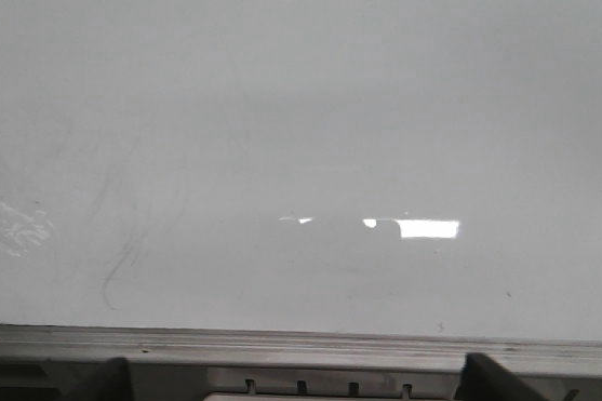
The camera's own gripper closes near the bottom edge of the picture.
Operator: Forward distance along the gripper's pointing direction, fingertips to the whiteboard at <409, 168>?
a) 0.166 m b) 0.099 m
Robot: a
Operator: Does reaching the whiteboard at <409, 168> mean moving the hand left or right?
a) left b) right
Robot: b
